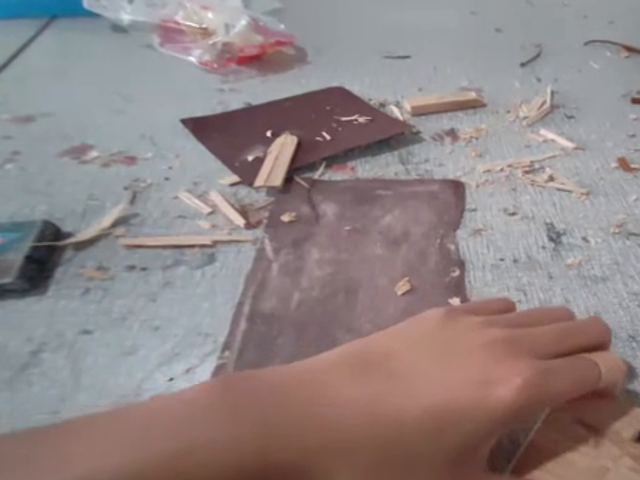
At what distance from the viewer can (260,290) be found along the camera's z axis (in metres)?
0.302

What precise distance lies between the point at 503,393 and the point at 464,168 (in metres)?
0.261

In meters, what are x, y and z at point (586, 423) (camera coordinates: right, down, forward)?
(0.115, 0.113, 0.180)

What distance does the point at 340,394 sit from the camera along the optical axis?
16.1cm

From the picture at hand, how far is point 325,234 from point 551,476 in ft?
0.742

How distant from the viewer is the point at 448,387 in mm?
151

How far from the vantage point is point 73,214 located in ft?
1.262

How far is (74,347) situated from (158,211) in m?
0.123

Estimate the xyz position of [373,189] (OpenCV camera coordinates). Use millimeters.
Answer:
(38, -48, 351)

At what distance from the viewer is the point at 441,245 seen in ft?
0.981

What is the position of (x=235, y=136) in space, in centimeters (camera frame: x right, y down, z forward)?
(-5.6, -10.3, 42.3)

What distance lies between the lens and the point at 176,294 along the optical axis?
1.036 feet

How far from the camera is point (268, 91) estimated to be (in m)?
0.475

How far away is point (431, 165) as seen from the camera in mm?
365

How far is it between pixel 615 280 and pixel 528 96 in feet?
0.890

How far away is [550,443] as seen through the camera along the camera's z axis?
178 millimetres

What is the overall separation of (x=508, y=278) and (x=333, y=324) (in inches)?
4.26
